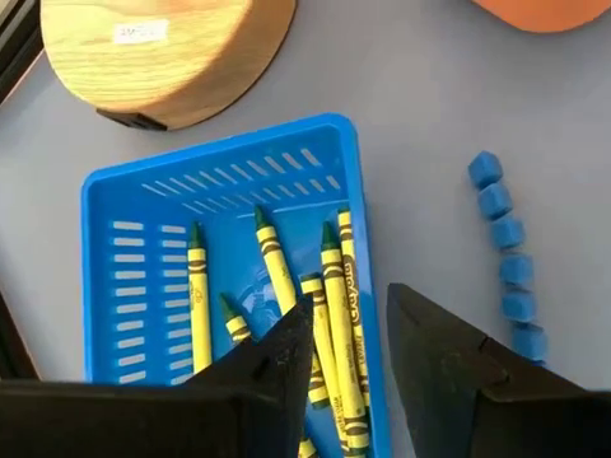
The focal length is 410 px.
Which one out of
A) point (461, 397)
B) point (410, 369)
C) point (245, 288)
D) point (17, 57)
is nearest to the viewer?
point (461, 397)

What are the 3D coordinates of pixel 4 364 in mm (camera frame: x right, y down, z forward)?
(-179, 81, 240)

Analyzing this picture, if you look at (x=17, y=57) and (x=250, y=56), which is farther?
(x=17, y=57)

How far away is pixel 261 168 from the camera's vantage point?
15.4 centimetres

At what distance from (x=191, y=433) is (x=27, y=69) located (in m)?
0.320

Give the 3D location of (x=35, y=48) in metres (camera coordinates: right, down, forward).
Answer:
(-0.176, -0.117, 0.265)

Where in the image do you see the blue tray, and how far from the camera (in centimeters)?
(145, 204), 17.8 centimeters

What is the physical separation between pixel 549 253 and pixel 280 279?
106mm

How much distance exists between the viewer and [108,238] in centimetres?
16.7

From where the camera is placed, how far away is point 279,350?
6.8 centimetres

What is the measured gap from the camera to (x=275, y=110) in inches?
7.86

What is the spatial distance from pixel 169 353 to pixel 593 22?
0.218 m

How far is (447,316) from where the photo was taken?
84mm

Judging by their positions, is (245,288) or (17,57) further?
(17,57)

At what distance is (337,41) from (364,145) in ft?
0.171

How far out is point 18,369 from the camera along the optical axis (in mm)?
243

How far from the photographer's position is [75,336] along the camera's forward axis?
236mm

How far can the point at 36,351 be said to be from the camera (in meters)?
0.247
